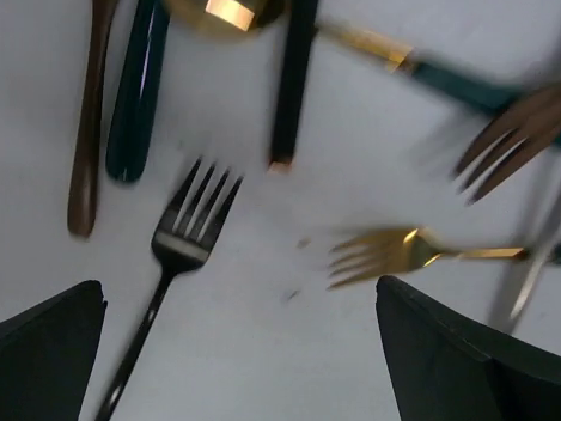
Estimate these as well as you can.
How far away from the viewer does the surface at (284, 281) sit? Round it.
23cm

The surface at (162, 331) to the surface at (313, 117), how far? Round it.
13cm

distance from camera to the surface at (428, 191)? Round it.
22cm

